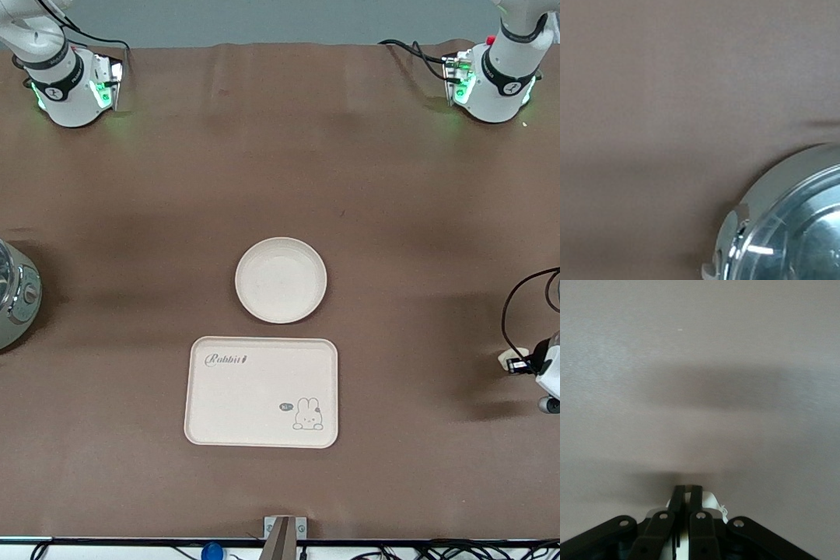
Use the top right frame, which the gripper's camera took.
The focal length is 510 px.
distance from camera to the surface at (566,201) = 544 millimetres
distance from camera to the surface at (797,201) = 414 millimetres
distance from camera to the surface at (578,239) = 546 millimetres
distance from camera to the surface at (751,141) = 536 millimetres
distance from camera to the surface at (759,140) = 536 millimetres
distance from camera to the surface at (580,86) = 537 millimetres
